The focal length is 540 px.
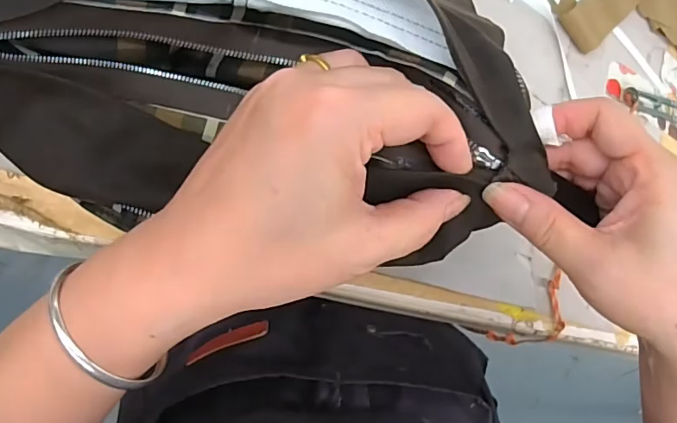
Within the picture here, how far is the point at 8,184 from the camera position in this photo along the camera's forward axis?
0.294m

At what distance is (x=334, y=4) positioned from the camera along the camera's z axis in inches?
8.24

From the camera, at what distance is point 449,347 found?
0.432m

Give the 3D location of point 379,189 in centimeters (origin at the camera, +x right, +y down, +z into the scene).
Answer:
(1.6, -0.9, 21.2)

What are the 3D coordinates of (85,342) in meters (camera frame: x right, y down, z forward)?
(-0.093, 0.044, 0.174)

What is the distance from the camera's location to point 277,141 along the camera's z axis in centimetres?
16.4

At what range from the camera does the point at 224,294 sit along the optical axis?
17.1cm

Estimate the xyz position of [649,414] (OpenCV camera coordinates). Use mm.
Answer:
(175, 109, 246)

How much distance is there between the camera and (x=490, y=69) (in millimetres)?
210

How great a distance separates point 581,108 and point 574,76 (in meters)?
0.222

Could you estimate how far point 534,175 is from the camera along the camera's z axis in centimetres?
21.9

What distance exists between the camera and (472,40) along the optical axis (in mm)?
214

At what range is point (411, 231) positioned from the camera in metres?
0.198
